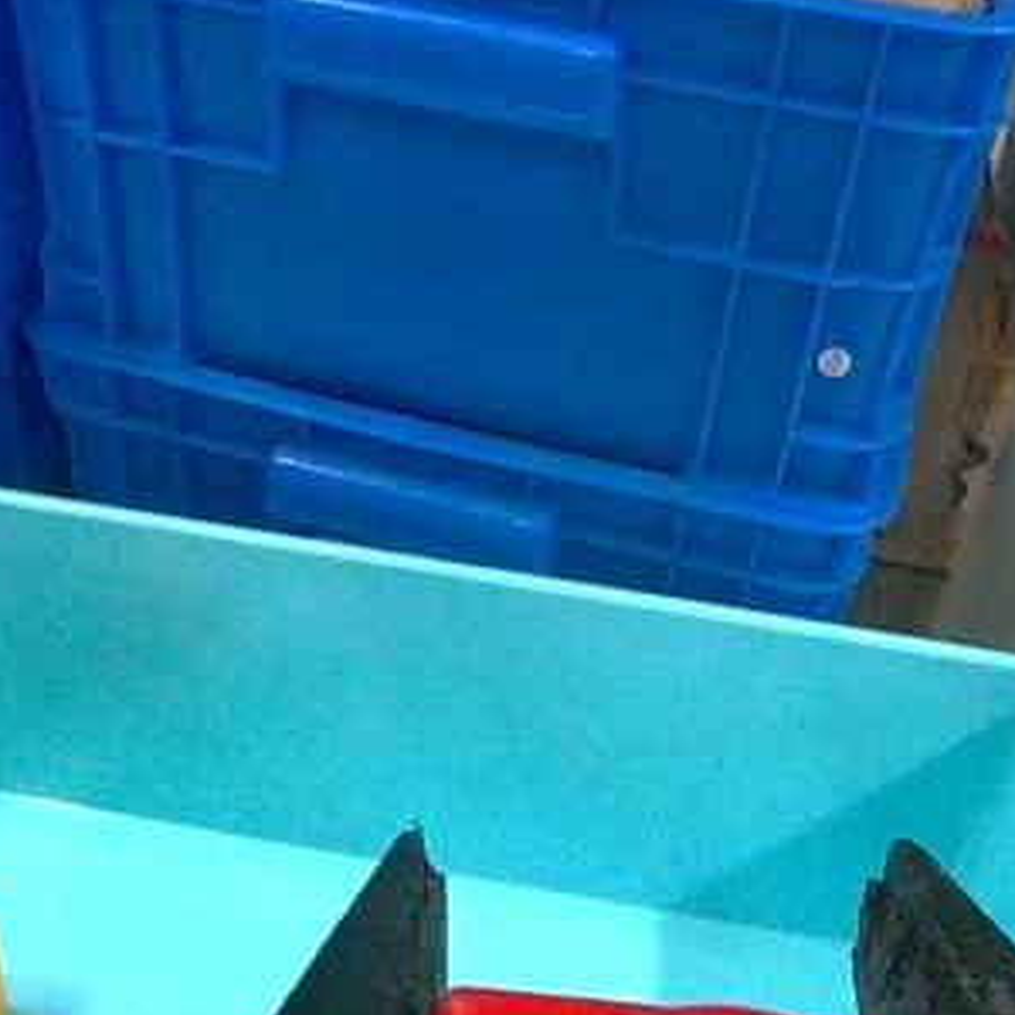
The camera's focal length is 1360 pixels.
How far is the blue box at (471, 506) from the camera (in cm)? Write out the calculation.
True size: about 29.4 cm
Edges: (55, 408), (851, 597)
Apparent size = sqrt((851 - 55)^2 + (597 - 408)^2) = 818 px
Depth = focal length * true size / apparent size = 1360 * 29.4 / 818 = 48.9 cm
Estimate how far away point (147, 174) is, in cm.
44.3
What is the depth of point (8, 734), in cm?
36.4
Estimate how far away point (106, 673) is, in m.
0.346
